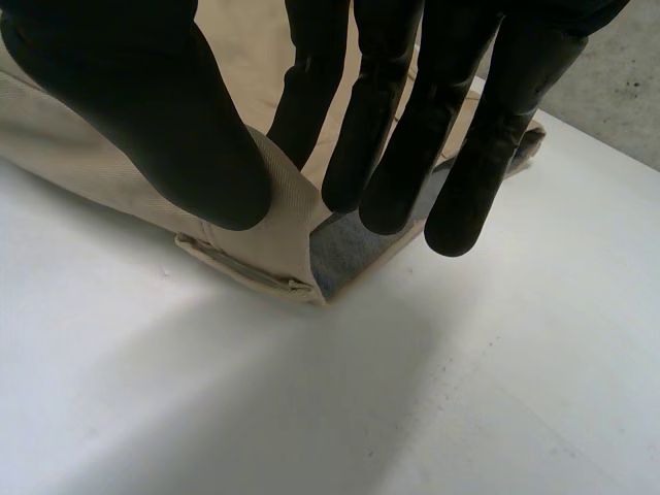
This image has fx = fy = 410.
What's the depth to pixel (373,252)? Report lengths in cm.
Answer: 19.9 cm.
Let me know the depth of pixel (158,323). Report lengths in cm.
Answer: 13.7 cm.
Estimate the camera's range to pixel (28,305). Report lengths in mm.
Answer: 129 mm.
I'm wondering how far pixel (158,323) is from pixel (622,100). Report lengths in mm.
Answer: 646 mm.
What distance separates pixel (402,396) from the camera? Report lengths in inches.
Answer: 5.7 in.
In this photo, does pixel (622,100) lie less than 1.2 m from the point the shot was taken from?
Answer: Yes.
